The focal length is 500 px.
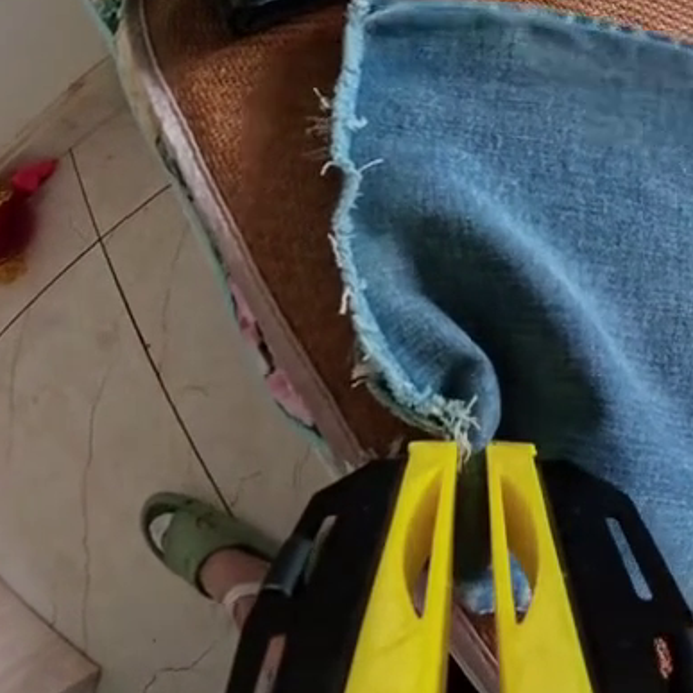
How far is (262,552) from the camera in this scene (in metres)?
1.18

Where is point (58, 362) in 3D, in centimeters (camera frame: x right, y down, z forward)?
(-94.8, 1.5, 155.6)

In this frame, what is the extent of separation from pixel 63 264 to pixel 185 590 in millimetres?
1125

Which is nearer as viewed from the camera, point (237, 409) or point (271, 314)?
point (271, 314)

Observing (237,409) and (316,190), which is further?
(237,409)

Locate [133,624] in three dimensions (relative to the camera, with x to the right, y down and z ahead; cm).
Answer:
(-68.0, 77.1, 131.1)

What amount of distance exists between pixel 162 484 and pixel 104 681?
68.5cm

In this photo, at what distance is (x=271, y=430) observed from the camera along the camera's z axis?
1339mm

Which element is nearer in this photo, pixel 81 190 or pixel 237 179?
pixel 237 179

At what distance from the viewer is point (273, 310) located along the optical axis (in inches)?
15.26

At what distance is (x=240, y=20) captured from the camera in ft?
1.34

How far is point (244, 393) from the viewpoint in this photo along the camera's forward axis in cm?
137.7

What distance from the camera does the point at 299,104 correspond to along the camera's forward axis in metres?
0.41

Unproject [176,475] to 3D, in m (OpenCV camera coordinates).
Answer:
(-0.490, 0.339, 1.374)

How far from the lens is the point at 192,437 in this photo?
4.548 feet

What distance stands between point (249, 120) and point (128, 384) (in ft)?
4.05

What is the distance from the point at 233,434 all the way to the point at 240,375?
0.16m

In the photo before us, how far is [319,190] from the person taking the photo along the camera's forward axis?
0.39 meters

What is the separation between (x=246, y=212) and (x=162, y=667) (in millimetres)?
1419

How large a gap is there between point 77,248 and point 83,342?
33.4cm

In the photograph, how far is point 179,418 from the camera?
140.8cm
